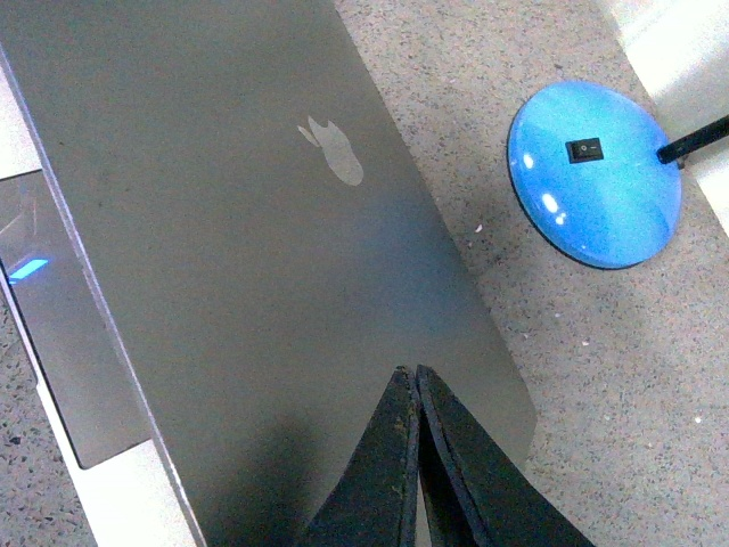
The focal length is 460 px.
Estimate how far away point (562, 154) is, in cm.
29.1
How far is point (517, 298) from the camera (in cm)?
28.2
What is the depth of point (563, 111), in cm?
30.6
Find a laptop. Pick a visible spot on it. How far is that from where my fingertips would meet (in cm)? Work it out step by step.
Where the fingertips would meet: at (400, 381), depth ~ 10.0 cm
Laptop: at (242, 238), depth ~ 12.3 cm
Forward = object depth - fingertip depth = 12.3 - 10.0 = 2.3 cm
Right of the fingertips ~ -4.1 cm
Down from the fingertips ~ -3.4 cm
Distance = sqrt(forward**2 + right**2 + down**2) = sqrt(2.3**2 + (-4.1)**2 + (-3.4)**2) = 5.8 cm
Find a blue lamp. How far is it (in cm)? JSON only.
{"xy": [594, 165], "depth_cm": 29.1}
